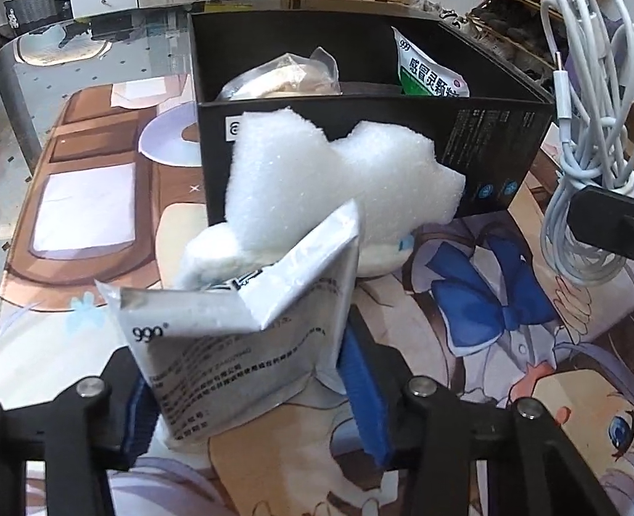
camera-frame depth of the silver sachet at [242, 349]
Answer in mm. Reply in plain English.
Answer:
The camera sees the silver sachet at [242, 349] at a depth of 101 millimeters.
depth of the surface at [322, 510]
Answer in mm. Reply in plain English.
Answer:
The camera sees the surface at [322, 510] at a depth of 106 millimeters.
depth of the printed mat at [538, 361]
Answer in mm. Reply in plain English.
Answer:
The camera sees the printed mat at [538, 361] at a depth of 152 millimeters.
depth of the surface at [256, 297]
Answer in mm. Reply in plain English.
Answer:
The camera sees the surface at [256, 297] at a depth of 89 millimeters.
